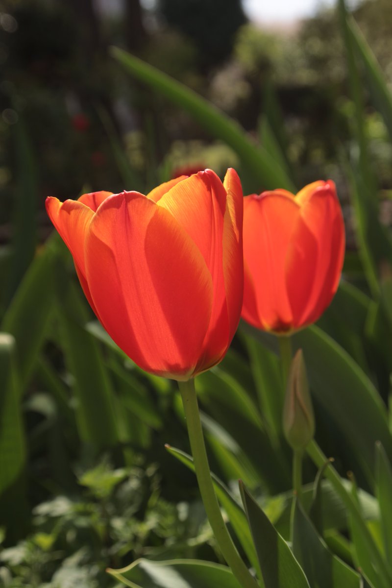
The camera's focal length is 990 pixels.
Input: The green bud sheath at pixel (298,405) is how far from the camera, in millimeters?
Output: I'd say 369 mm.
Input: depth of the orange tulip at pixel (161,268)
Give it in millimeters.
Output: Roughly 313 mm.
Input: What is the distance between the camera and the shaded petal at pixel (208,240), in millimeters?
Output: Somewhere near 322 mm.
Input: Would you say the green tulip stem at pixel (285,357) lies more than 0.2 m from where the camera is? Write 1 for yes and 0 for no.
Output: 1
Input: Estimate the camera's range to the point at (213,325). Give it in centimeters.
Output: Maybe 32.7 cm.
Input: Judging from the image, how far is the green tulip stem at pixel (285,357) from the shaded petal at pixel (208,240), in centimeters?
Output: ~10.1 cm
